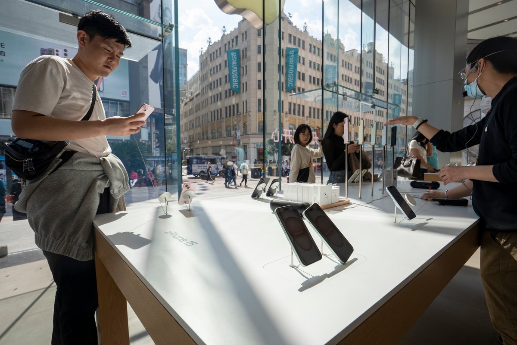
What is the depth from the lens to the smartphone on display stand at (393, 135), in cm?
183.3
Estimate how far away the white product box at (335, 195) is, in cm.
146.5
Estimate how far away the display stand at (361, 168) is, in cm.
174.4
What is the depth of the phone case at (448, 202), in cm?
150.7
